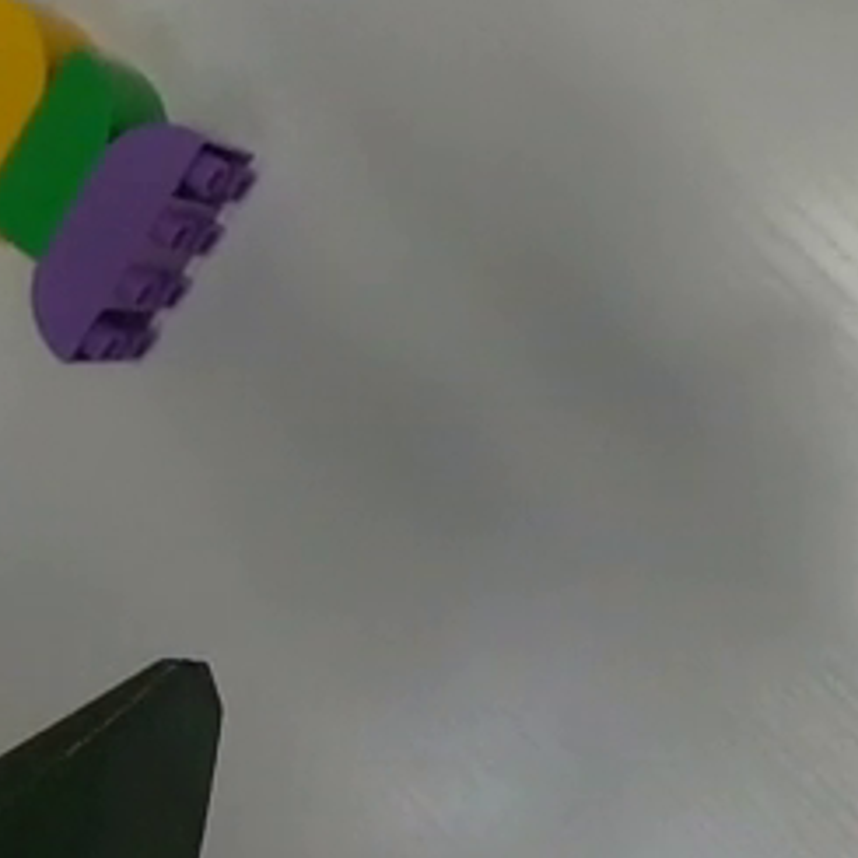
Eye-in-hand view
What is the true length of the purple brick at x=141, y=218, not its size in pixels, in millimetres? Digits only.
62
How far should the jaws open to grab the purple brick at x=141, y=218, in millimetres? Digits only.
32
